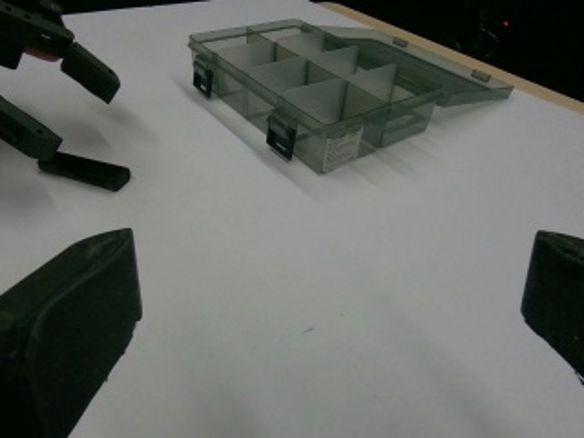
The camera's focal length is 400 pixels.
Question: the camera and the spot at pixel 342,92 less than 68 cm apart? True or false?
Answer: true

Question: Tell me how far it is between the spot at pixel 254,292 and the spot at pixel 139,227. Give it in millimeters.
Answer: 83 mm

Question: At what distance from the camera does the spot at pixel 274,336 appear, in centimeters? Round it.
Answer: 19 cm

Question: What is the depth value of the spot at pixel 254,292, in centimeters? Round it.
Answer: 21 cm

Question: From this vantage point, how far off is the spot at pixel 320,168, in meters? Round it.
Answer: 0.28 m

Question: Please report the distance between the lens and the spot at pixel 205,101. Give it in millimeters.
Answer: 358 mm

